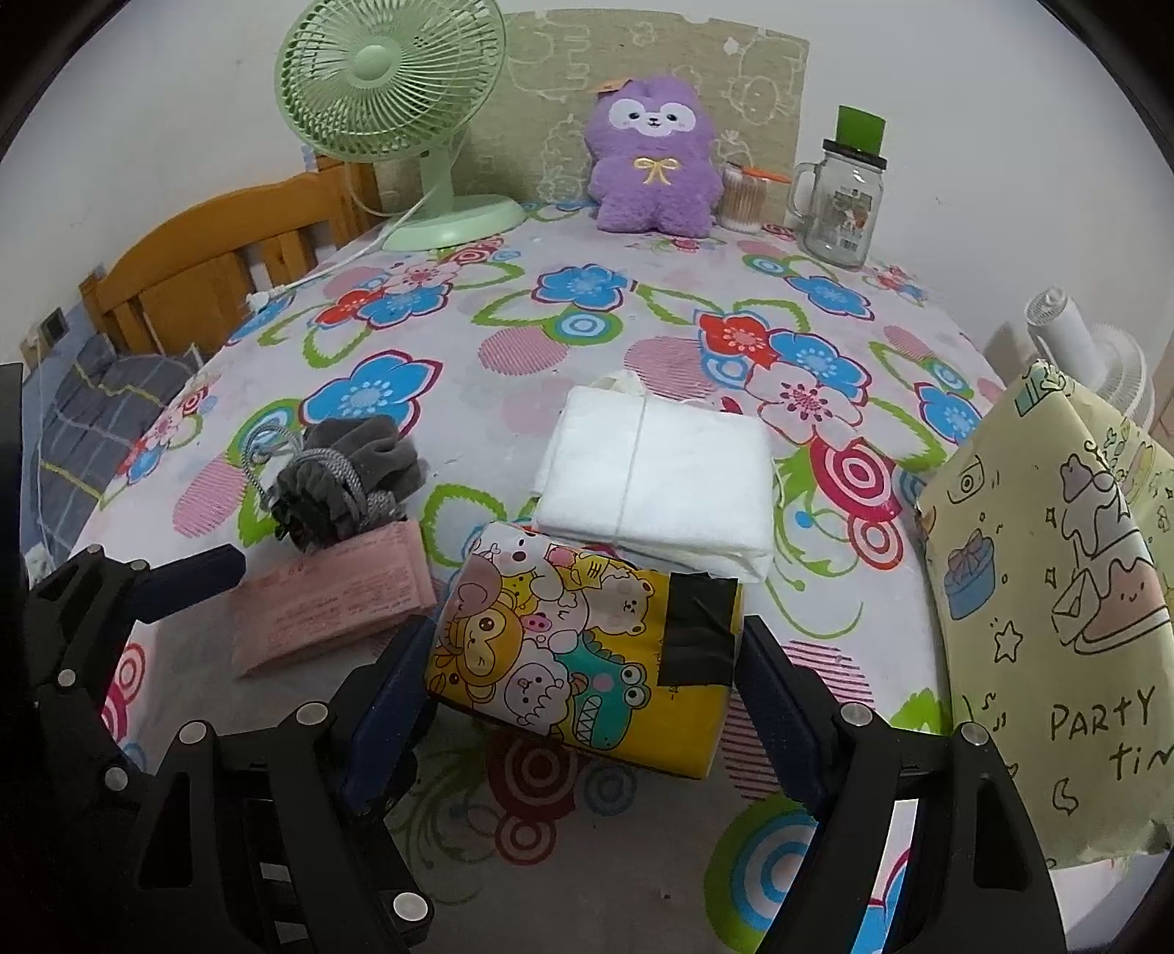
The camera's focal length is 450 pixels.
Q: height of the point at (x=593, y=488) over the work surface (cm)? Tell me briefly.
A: Measured up from the work surface, the point at (x=593, y=488) is at 2.1 cm.
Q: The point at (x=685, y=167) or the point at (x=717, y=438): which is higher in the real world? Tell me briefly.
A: The one that's higher is the point at (x=685, y=167).
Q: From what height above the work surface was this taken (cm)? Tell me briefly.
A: The lens's height over the work surface is 13.9 cm.
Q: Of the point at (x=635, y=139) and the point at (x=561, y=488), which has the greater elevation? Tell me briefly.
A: The one that's higher is the point at (x=635, y=139).
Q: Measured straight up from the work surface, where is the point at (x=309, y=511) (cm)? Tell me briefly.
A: Relative to the work surface, the height of the point at (x=309, y=511) is 2.8 cm.
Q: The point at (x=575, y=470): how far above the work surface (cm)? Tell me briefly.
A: Relative to the work surface, the height of the point at (x=575, y=470) is 2.2 cm.
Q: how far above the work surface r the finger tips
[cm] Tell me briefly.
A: The fingertips are 1.5 cm off the work surface.
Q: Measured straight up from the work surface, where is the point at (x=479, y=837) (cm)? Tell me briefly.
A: The point at (x=479, y=837) is 0.0 cm above the work surface.
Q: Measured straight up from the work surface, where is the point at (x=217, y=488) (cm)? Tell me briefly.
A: The point at (x=217, y=488) is 0.0 cm above the work surface.
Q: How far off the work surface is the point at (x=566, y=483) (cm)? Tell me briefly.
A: The point at (x=566, y=483) is 2.1 cm above the work surface.
